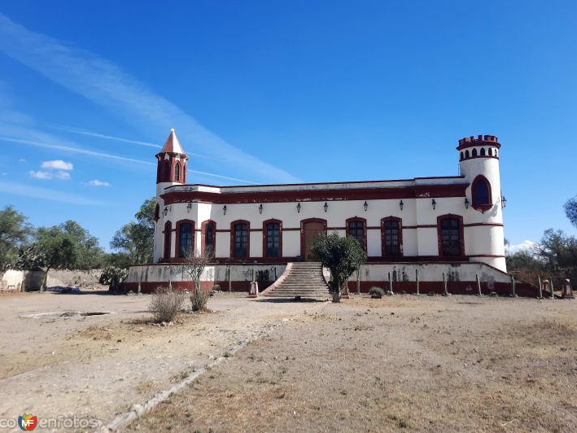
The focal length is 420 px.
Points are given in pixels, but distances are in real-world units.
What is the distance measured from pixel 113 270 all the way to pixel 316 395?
107ft

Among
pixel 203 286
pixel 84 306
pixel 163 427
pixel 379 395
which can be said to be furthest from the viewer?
pixel 203 286

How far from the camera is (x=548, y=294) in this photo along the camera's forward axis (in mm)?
23663

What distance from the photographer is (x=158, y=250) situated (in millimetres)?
31993

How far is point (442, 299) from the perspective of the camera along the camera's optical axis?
21.9 meters

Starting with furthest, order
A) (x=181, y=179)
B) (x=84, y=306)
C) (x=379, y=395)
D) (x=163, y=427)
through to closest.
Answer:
1. (x=181, y=179)
2. (x=84, y=306)
3. (x=379, y=395)
4. (x=163, y=427)

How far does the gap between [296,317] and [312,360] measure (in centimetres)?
615

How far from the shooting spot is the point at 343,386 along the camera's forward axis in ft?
20.8

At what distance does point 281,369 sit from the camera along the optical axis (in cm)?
725

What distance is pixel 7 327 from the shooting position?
39.0ft

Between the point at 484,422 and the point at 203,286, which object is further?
the point at 203,286

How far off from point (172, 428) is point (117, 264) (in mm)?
53475

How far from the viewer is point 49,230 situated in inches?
1678

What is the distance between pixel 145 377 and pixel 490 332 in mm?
8882

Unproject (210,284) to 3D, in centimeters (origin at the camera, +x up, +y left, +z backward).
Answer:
(-460, 528, -2809)

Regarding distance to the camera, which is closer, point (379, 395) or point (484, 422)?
point (484, 422)

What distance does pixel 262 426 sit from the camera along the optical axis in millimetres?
4833

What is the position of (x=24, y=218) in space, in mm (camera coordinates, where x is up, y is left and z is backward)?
(-175, 21617, -33977)

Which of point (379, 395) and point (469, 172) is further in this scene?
point (469, 172)

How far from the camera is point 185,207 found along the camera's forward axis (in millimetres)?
30807

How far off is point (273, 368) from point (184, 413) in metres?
2.42

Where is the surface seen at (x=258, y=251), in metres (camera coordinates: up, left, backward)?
(-2.56, 2.22, -30.72)

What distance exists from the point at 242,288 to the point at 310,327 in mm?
16471
